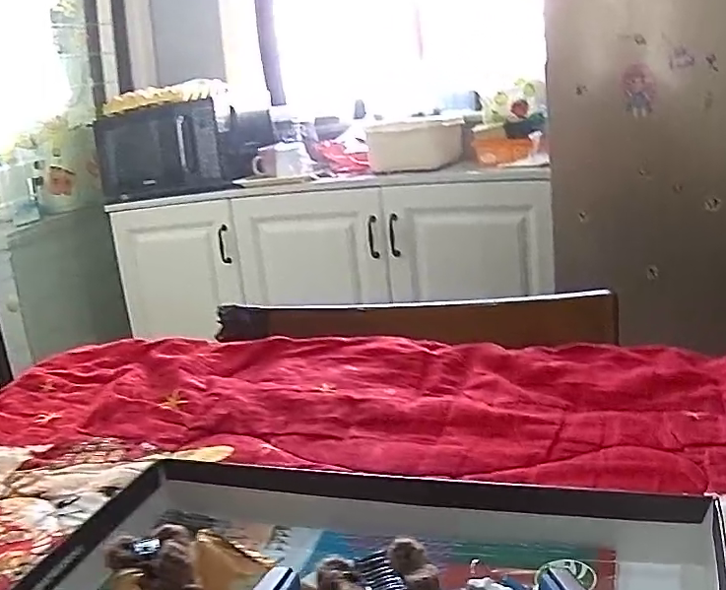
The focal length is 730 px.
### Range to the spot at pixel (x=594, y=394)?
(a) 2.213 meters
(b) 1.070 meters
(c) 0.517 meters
(c)

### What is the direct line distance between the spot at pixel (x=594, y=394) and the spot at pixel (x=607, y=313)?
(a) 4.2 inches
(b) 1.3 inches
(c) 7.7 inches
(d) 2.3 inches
(c)

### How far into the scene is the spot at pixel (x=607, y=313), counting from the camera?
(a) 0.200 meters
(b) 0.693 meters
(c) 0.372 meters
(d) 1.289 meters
(b)

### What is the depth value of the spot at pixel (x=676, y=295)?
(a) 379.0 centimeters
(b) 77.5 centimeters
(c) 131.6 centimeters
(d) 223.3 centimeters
(c)

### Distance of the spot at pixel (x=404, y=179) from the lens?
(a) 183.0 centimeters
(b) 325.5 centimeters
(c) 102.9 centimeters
(a)

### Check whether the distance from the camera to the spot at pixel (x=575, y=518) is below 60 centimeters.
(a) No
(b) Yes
(b)

